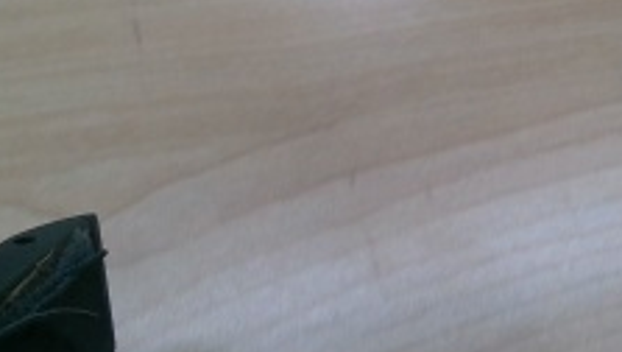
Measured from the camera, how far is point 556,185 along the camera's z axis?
134mm

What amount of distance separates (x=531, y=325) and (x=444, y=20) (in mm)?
80

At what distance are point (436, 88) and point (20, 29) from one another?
0.341ft

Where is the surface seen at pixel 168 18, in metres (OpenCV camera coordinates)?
(-0.036, -0.039, 0.159)

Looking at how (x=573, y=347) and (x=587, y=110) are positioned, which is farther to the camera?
(x=587, y=110)

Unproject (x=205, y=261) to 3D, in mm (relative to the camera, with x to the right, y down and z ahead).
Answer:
(-22, 18, 127)

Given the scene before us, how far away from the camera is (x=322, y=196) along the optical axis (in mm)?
134

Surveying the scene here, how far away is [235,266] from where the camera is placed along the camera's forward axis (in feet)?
0.416

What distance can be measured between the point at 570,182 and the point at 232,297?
0.079 m

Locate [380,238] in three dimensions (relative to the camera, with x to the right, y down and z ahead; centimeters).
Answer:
(1.5, 1.4, 12.9)

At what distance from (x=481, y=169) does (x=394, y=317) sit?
0.040 meters

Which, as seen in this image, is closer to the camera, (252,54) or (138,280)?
(138,280)

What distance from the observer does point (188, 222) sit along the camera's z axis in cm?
13.2

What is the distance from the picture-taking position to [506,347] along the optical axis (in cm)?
11.7

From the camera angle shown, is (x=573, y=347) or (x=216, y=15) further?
(x=216, y=15)

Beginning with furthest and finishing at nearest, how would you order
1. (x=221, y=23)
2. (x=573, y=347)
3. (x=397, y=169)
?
(x=221, y=23) → (x=397, y=169) → (x=573, y=347)

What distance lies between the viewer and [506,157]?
0.138 m

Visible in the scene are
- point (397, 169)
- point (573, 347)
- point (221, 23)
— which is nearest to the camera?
point (573, 347)

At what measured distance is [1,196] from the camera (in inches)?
5.33

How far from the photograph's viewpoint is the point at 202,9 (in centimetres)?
16.0

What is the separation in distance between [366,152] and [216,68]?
43 millimetres

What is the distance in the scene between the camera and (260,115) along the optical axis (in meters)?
0.144
